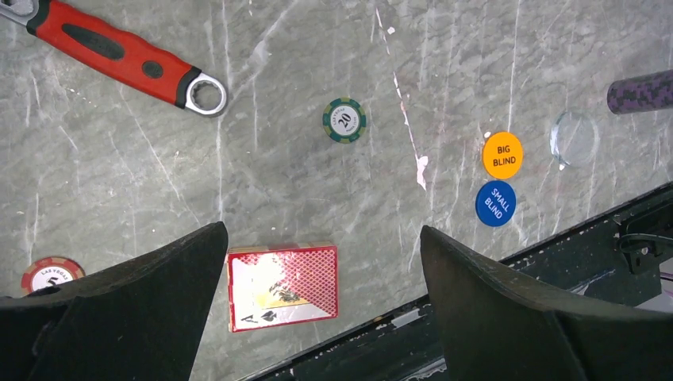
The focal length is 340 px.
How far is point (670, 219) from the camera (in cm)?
42.0
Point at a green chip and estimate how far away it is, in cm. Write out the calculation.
Pixel: (344, 118)
Edge pixels: (328, 104), (360, 136)
Apparent size = sqrt((360 - 328)**2 + (136 - 104)**2) = 45 px
Actual size ~ 4.0 cm
Distance from the camera = focal length * actual size / apparent size = 340 * 4.0 / 45 = 30.2 cm
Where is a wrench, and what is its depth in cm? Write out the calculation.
Pixel: (104, 47)
Edge pixels: (103, 73), (123, 31)
Apparent size = sqrt((123 - 103)**2 + (73 - 31)**2) = 47 px
Actual size ~ 3.4 cm
Distance from the camera = focal length * actual size / apparent size = 340 * 3.4 / 47 = 24.6 cm
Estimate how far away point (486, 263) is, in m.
0.099
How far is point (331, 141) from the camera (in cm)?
30.6
